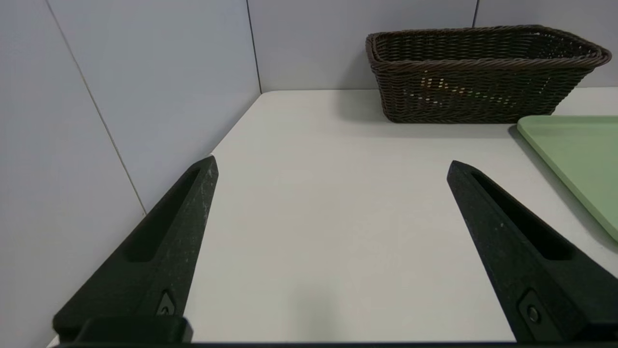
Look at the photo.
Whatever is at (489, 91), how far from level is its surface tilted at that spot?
70°
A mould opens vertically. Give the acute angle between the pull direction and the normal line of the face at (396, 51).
79°
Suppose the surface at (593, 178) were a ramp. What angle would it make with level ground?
0°
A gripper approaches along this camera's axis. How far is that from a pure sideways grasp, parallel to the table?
33°
